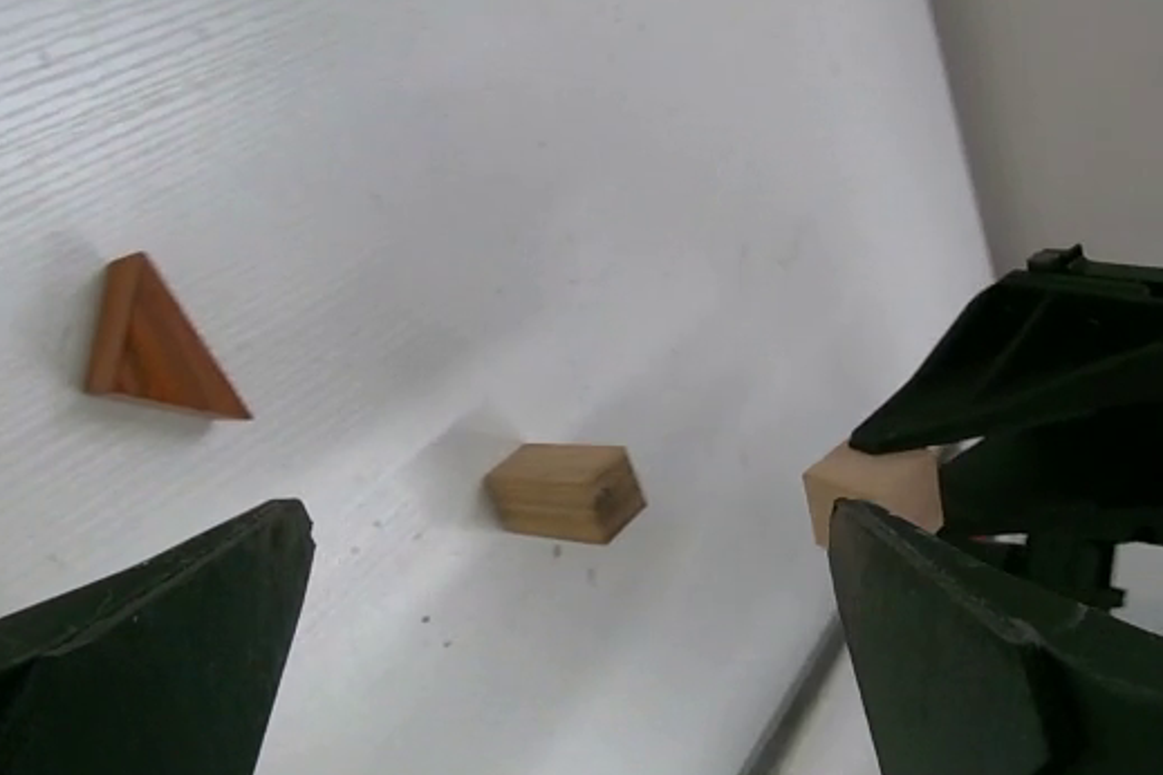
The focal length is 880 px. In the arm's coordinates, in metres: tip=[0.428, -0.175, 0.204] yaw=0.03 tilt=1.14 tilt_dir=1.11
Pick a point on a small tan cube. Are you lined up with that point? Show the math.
Small tan cube: at (554, 489)
Spot straight below the gripper: (159, 494)
Gap right in the image ~ 0.137 m
Gap up in the image ~ -0.001 m
Image right, in the arm's axes = (cos(yaw), sin(yaw)) = (cos(0.03), sin(0.03)) = (1.000, 0.030)
Image up, in the arm's axes = (-sin(yaw), cos(yaw)) = (-0.030, 1.000)
Move = gap right * image right + gap up * image up = 0.137 * (1.000, 0.030) + (-0.001) * (-0.030, 1.000) = (0.137, 0.003) m
Goal = tip + move = (0.428, -0.175) + (0.137, 0.003) = (0.565, -0.172) m
Length of the move = sqrt(0.137**2 + 0.003**2) = 0.137 m
Lined up (within 0.02 m)? 0.137 >= 0.02, so no
